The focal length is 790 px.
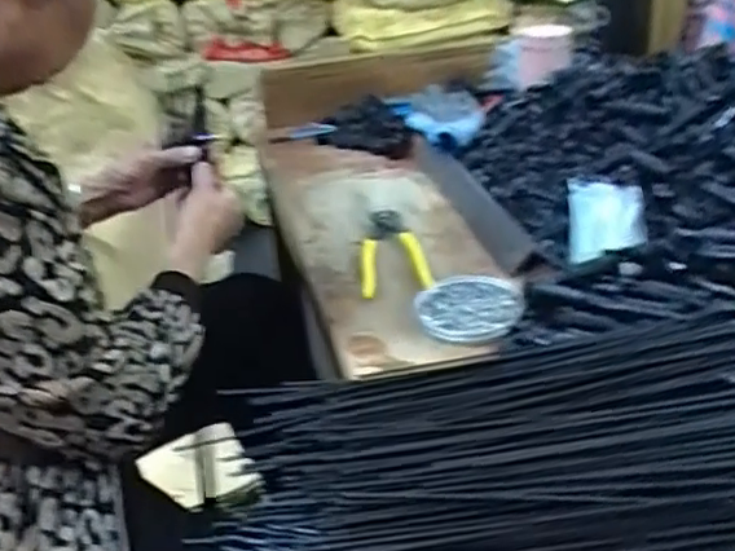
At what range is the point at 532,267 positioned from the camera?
705mm

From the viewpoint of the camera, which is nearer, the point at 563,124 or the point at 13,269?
the point at 13,269

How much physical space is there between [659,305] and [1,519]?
553mm

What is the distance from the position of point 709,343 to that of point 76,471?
52.8 centimetres

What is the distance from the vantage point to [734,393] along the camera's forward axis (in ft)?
1.513

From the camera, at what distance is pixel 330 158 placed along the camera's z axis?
103.0 centimetres

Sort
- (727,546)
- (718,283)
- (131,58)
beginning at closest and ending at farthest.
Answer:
1. (727,546)
2. (718,283)
3. (131,58)

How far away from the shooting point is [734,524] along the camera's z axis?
15.29 inches

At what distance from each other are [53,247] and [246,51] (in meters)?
1.752

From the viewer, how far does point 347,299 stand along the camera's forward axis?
726 millimetres

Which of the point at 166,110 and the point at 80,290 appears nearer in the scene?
the point at 80,290

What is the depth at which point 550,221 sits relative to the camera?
754 millimetres

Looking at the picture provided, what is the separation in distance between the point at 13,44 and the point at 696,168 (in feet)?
1.998

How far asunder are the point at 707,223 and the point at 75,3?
580 millimetres

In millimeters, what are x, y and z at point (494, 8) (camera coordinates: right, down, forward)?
(344, -722, 2130)

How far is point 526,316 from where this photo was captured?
0.645 m

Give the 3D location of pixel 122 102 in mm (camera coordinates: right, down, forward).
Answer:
(-658, -464, 2116)

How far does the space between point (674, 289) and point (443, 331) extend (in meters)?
0.185

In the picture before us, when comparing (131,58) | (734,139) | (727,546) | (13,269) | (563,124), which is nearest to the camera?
(727,546)

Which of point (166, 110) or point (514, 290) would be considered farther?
point (166, 110)

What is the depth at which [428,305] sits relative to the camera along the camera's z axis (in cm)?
68.7

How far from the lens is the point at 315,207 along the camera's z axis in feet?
3.010

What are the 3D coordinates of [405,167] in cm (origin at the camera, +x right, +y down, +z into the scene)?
(4.7, -13.4, 97.7)
